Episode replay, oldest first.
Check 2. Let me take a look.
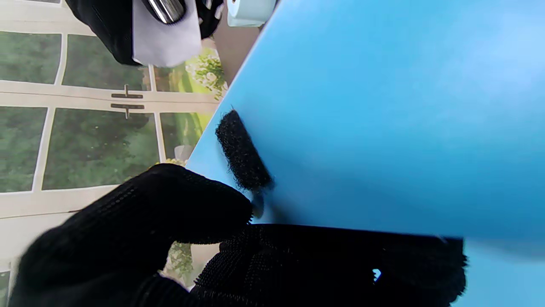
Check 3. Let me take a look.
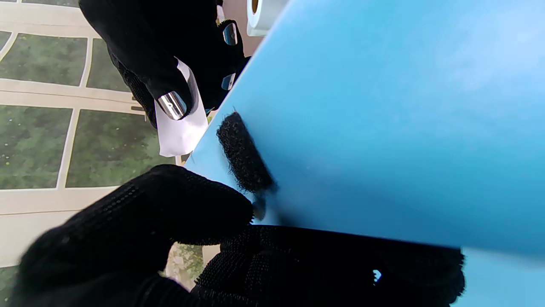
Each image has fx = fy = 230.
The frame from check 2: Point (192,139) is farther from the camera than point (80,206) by 18.1 cm.
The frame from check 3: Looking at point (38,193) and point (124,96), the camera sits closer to point (38,193).
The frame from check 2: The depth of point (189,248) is 45.4 cm.
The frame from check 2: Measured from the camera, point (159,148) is 54.0 cm away.
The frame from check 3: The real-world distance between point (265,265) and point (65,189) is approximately 50.8 cm.
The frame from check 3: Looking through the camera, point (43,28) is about 61.1 cm away.
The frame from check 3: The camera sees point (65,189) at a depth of 42.4 cm.
